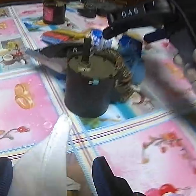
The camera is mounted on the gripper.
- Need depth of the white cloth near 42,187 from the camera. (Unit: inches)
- 5.3 inches.
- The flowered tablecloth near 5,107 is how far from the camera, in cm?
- 21.2 centimetres.
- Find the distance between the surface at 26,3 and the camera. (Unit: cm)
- 60.5 centimetres.
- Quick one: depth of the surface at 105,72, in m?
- 0.206 metres.
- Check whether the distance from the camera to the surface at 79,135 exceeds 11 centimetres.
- Yes.
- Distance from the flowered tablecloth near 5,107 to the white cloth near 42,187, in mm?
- 121 millimetres.
